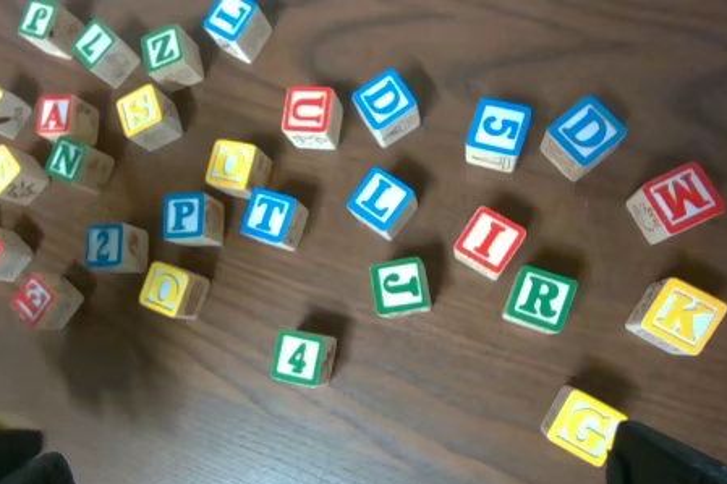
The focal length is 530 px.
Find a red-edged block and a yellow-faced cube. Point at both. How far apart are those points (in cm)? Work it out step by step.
Red-edged block: pixel (486, 245), depth ~ 29.3 cm
Yellow-faced cube: pixel (580, 423), depth ~ 27.1 cm
Offset in the image plane ~ 10.3 cm
Depth offset = 29.3 - 27.1 = 2.2 cm
Straight-line distance = sqrt(offset in the image plane**2 + depth offset**2) = sqrt(10.3**2 + 2.2**2) = 10.5 cm
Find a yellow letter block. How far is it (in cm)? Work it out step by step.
Pixel: (174, 292)
Opposite edges: (144, 281), (202, 302)
Apparent span = sqrt((202 - 144)**2 + (302 - 281)**2) = 62 px
Real span ~ 4.0 cm
Distance from the camera = focal length * real span / apparent span = 530 * 4.0 / 62 = 34.2 cm
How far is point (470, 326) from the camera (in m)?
0.32
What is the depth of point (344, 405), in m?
0.34
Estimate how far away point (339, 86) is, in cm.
35.8
